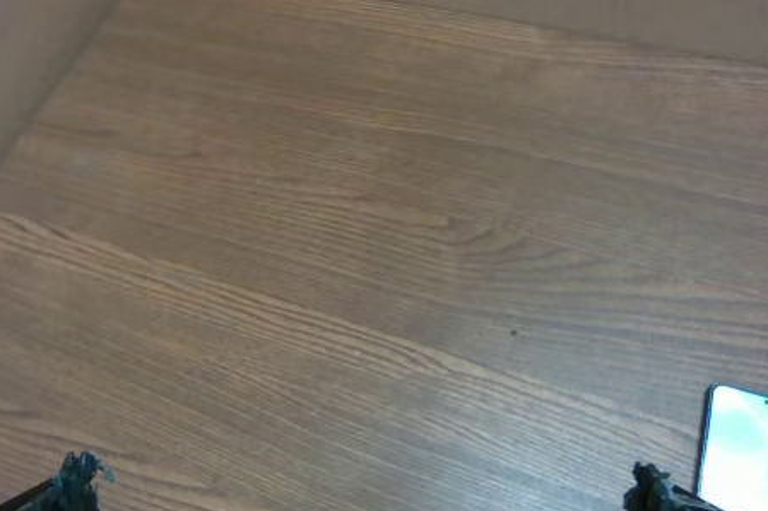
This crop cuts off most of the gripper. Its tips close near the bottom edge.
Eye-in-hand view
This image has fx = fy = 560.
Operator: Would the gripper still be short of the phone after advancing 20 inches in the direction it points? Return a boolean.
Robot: false
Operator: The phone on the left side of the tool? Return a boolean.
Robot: false
